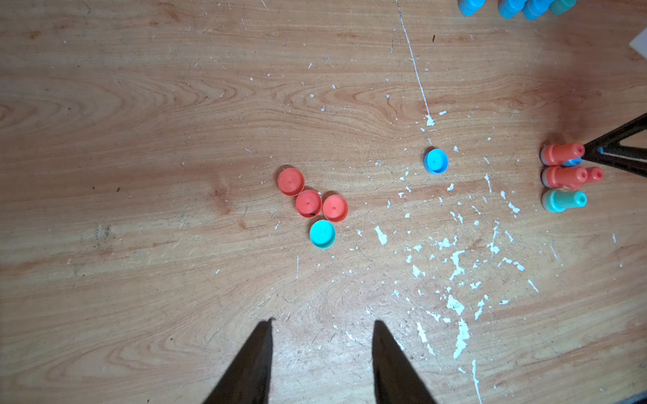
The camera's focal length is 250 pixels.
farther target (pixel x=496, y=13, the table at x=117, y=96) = pixel x=496, y=13
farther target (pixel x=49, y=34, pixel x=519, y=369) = pixel x=519, y=369
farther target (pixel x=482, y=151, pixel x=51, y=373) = pixel x=482, y=151
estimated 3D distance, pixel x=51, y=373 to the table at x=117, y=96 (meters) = 0.225
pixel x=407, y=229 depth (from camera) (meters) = 0.271
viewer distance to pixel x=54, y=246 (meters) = 0.203
